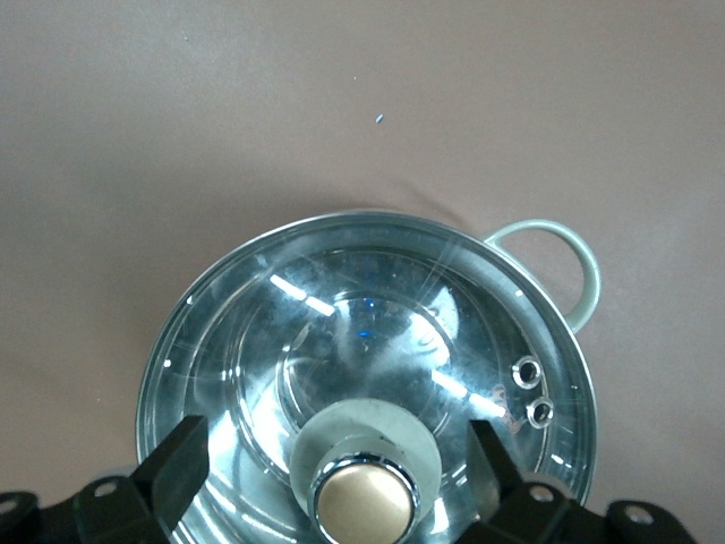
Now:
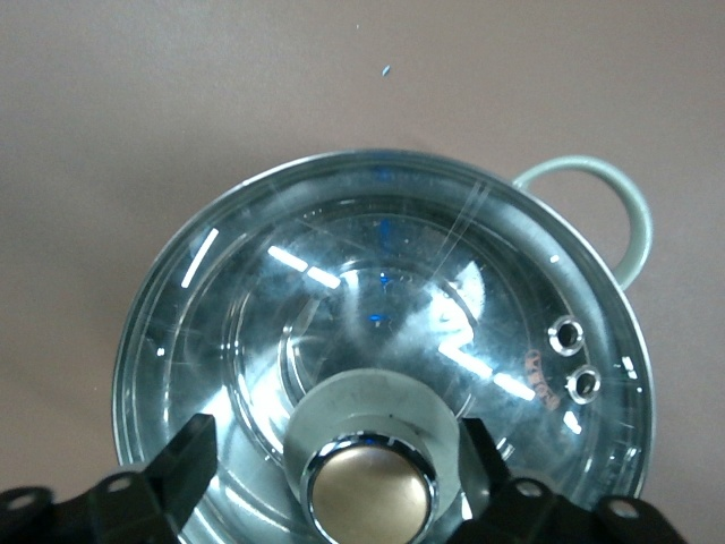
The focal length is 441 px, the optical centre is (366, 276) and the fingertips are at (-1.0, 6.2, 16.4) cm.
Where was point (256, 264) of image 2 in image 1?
[260, 291]
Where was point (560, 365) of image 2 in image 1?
[521, 396]
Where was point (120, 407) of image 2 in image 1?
[142, 423]
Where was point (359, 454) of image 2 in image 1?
[357, 471]
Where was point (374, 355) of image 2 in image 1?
[363, 376]
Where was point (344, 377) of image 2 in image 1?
[343, 405]
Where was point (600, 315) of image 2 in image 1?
[556, 353]
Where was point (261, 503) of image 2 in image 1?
[267, 516]
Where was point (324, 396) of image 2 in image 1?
[326, 420]
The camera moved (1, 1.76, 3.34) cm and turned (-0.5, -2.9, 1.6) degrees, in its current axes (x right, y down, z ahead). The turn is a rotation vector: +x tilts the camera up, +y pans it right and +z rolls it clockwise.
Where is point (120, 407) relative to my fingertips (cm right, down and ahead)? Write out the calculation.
Same point in image 1: (142, 423)
Lens distortion: small
Corrected for the turn = (142, 423) rotated by (0.5, 2.9, -1.6) degrees = (174, 421)
Shift in x = 174 - 120 = 54 px
Pixels from centre = 174 - 366 = -192 px
Depth = (focal length * move right - pixels from centre * move ahead) / shift = (441 * 1 - (-192) * 3.34) / 54 = (441 - (-641.28)) / 54 = 1082.28 / 54 = 20.0 cm
Right of the camera ~ -11.3 cm
Down from the camera ~ 6.0 cm
Offset = (right, down, depth) - fingertips = (-11.3, 6.0, 20.0) - (-1.0, 6.2, 16.4) = (-10.3, -0.2, 3.6) cm
Between the fingers? no
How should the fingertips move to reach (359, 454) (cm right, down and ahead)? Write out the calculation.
Same point in image 1: (357, 471)
Lens distortion: small
Corrected for the turn = (357, 471) rotated by (0.5, 2.9, -1.6) degrees = (385, 466)
Shift in x = 385 - 359 = 26 px
Pixels from centre = 385 - 366 = 19 px
Depth = (focal length * move right - pixels from centre * move ahead) / shift = (441 * 1 - 19 * 3.34) / 26 = (441 - 63.46) / 26 = 377.54 / 26 = 14.5 cm
Right of the camera = (x - centre x) * depth / focal length = (359 - 366) * 14.5 / 441 = -0.2 cm
Down from the camera = (y - centre y) * depth / focal length = (454 - 276) * 14.5 / 441 = 5.9 cm
Offset = (right, down, depth) - fingertips = (-0.2, 5.9, 14.5) - (-1.0, 6.2, 16.4) = (0.8, -0.3, -1.9) cm
Between the fingers? yes
